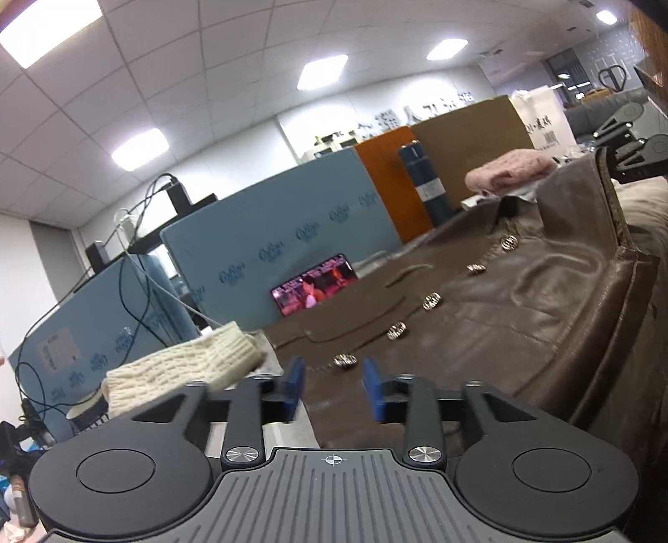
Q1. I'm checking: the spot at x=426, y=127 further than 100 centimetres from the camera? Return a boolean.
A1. false

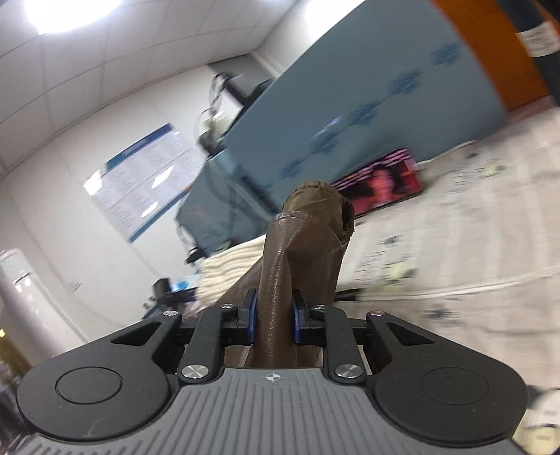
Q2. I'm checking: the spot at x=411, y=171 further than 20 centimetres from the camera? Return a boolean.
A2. true

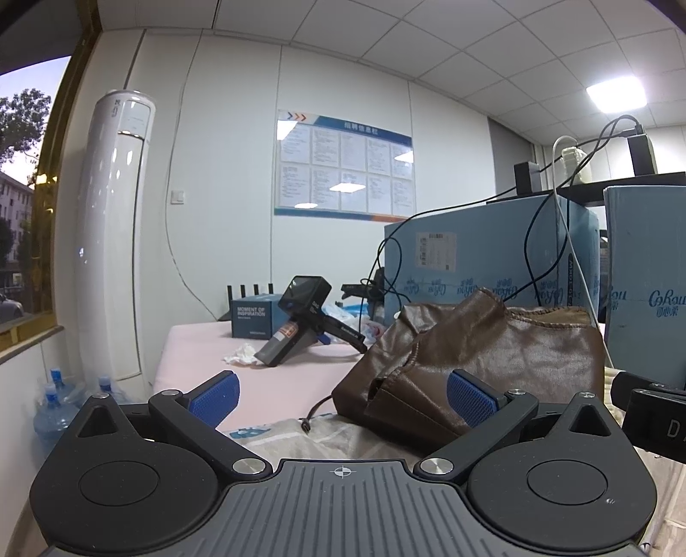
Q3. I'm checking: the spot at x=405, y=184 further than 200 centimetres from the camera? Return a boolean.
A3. true

